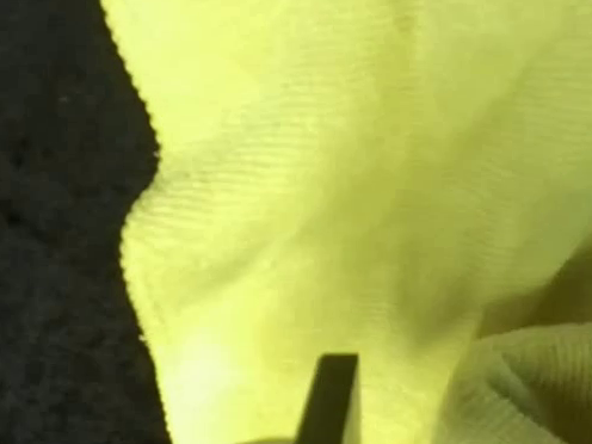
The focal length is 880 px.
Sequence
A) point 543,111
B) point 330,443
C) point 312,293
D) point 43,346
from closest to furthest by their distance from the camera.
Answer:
point 330,443
point 543,111
point 312,293
point 43,346

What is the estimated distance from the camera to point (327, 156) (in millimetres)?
162

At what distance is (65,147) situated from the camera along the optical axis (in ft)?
0.627

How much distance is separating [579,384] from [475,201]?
0.131 ft

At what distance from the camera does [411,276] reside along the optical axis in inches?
6.88

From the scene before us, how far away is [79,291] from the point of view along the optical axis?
210 mm

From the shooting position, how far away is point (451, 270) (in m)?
0.170

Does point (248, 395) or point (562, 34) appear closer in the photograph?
point (562, 34)

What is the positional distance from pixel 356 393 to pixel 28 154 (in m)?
0.092

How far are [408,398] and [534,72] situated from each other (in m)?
0.078

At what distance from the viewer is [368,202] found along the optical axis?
168mm

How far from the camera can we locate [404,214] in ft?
0.555

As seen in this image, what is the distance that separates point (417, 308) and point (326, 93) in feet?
0.163

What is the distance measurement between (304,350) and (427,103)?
0.062 meters

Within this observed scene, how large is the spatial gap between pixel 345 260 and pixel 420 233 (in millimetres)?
17

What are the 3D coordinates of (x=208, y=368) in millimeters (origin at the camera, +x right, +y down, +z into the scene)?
(-18, 31, 189)

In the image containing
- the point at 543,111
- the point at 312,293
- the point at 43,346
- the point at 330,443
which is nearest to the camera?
the point at 330,443

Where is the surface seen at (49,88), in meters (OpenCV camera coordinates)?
(-0.048, -0.026, 0.184)

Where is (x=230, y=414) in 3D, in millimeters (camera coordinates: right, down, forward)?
(-14, 43, 195)

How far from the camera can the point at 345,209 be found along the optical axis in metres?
0.169

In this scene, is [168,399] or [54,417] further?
[54,417]

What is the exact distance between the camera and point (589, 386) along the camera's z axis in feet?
0.517

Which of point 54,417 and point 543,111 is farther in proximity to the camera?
point 54,417
